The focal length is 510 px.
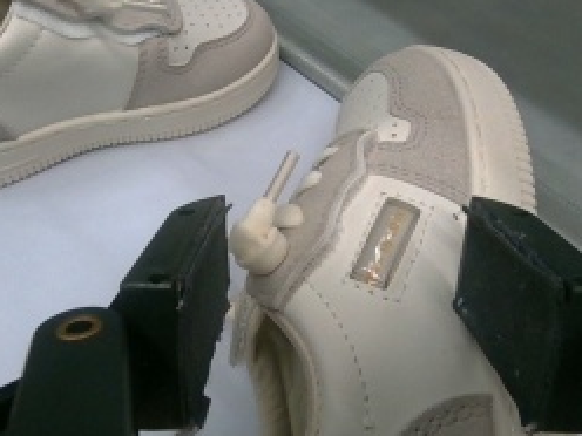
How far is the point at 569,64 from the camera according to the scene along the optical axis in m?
0.269

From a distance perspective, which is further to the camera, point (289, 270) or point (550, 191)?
point (550, 191)

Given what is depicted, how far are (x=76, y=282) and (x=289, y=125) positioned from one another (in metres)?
0.112

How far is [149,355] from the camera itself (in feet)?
0.236

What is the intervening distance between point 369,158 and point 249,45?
10.7 centimetres

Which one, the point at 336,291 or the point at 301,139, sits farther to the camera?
the point at 301,139

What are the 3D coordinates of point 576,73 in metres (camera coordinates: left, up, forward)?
(-0.149, 0.076, 0.263)

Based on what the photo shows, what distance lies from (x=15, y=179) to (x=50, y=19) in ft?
0.210

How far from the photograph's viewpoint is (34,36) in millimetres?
164

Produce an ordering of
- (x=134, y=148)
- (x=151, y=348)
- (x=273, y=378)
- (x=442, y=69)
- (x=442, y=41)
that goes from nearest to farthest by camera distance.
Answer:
(x=151, y=348) < (x=273, y=378) < (x=442, y=69) < (x=134, y=148) < (x=442, y=41)

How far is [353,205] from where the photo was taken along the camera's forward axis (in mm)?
120

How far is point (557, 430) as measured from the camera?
72 millimetres

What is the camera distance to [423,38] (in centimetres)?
27.5

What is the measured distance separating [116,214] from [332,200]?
0.331ft

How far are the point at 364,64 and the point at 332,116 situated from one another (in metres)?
0.041

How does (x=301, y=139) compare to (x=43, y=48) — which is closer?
(x=43, y=48)

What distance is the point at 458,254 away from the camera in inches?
4.11

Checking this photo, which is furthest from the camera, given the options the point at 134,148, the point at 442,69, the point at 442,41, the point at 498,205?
the point at 442,41

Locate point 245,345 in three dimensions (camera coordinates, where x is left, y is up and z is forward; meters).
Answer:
(0.011, -0.031, 0.125)

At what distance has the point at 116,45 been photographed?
181mm

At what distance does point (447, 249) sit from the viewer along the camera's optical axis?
106 millimetres

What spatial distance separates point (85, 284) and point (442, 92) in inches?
5.13

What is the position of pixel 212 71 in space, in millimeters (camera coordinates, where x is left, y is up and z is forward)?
(32, 60, 208)
